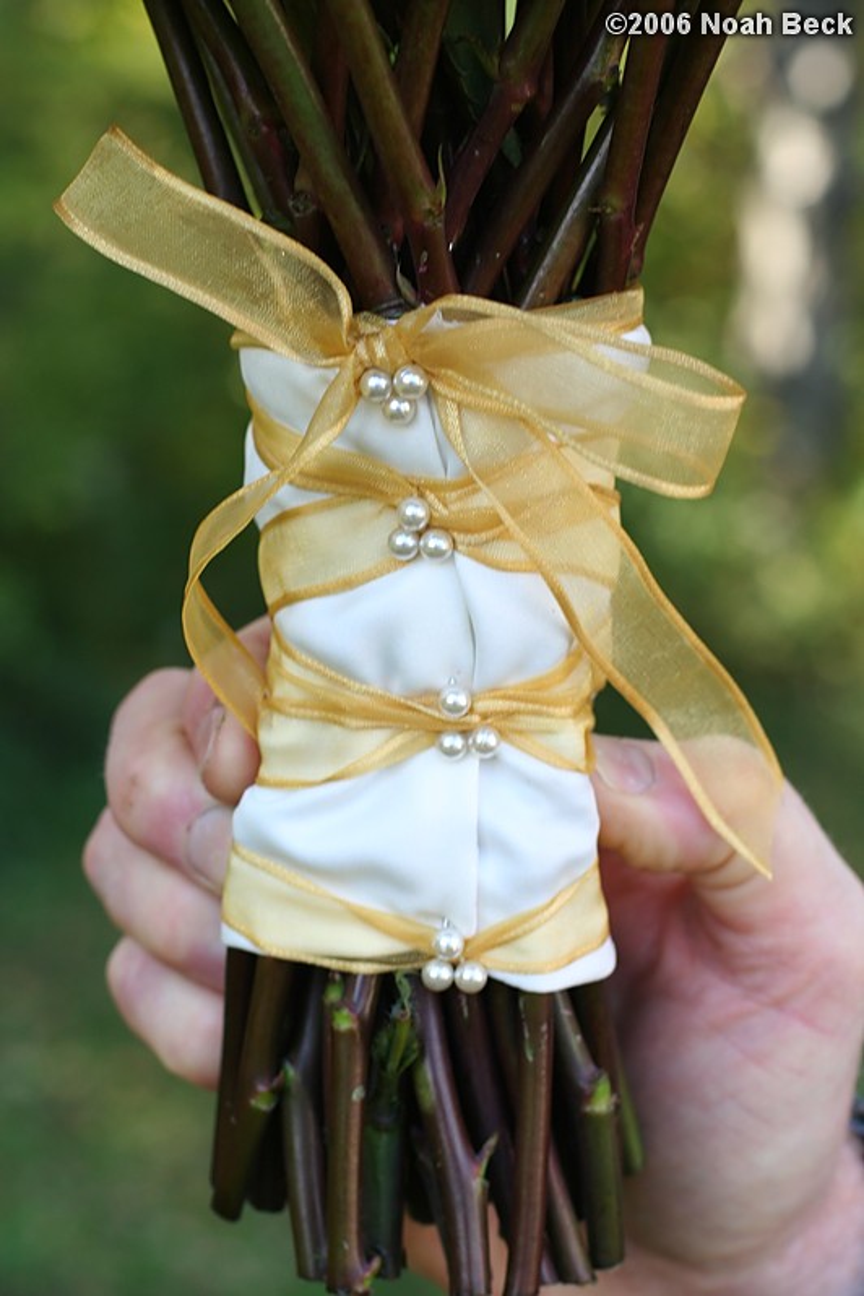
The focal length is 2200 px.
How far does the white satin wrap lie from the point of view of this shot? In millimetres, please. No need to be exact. 383 mm
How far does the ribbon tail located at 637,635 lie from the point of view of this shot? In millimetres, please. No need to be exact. 398 mm
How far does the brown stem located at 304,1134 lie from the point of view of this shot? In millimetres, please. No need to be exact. 411 mm
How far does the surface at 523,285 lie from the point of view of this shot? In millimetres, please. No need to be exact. 388 mm
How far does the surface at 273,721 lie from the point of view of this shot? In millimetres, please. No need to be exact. 398 mm
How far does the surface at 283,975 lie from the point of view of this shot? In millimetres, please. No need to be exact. 406 mm
